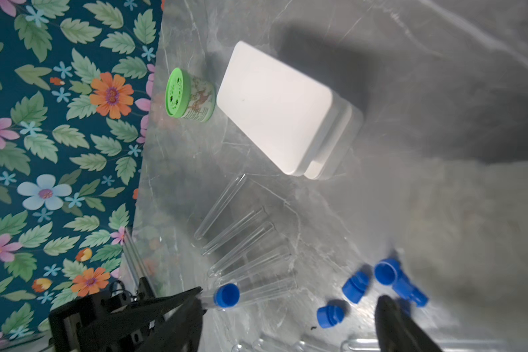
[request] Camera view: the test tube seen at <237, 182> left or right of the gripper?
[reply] Left.
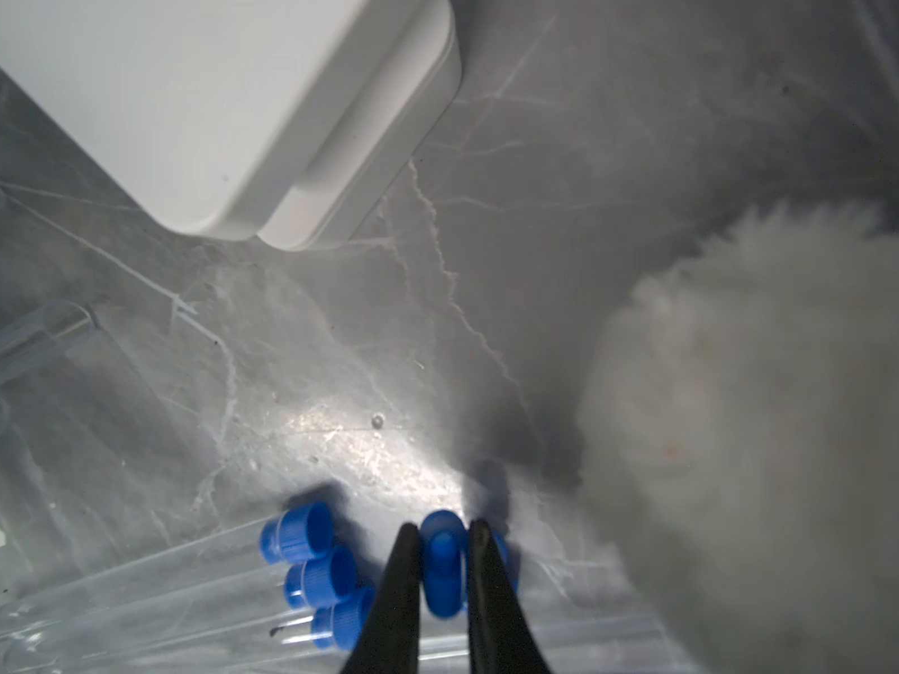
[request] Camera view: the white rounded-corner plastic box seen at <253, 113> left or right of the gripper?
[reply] Left.
